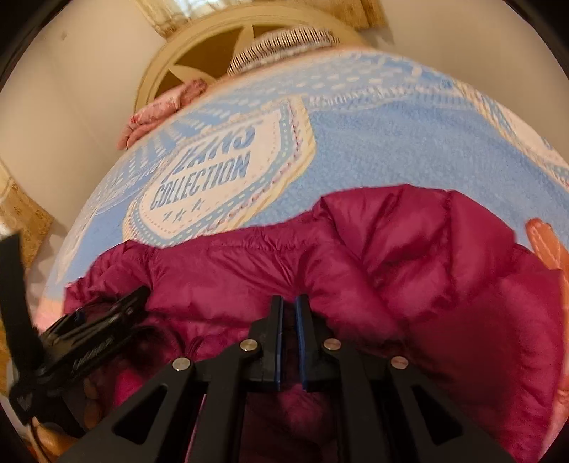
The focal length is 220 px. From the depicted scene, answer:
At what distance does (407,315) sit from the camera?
0.278 ft

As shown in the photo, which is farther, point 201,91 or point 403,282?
point 201,91

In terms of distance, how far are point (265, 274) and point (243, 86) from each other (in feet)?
2.384

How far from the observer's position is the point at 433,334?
2.93 inches

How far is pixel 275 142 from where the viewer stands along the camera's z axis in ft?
0.778

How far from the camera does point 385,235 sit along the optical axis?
102 mm

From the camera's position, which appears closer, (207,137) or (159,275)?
(159,275)

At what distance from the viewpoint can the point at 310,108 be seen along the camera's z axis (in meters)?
0.267

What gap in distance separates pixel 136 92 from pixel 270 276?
6.162 feet

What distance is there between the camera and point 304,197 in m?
0.168

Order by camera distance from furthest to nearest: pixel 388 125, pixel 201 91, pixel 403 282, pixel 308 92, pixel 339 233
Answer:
1. pixel 201 91
2. pixel 308 92
3. pixel 388 125
4. pixel 339 233
5. pixel 403 282

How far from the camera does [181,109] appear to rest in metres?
0.831

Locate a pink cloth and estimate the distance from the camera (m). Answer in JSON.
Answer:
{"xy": [160, 114], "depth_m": 0.832}

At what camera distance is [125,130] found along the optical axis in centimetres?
88.0

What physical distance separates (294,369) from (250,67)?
1.205m

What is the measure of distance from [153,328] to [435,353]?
0.171 metres

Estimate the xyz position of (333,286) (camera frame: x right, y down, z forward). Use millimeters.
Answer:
(22, 19, 101)

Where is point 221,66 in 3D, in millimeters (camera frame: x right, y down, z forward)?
(-415, -1145, 1017)
